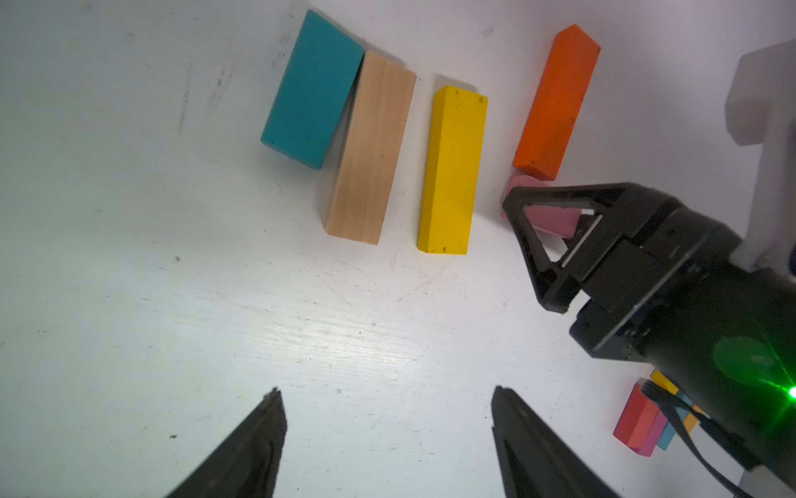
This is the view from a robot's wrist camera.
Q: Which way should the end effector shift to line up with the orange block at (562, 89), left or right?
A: Right
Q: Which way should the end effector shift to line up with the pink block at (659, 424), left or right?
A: Right
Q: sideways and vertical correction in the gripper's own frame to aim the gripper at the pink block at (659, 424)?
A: 288 millimetres right and 210 millimetres down
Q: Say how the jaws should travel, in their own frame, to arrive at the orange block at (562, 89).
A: 108 millimetres right, 91 millimetres up and 141 millimetres forward
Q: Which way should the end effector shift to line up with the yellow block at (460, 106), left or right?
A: Right
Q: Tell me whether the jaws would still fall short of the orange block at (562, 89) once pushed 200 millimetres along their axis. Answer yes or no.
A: No
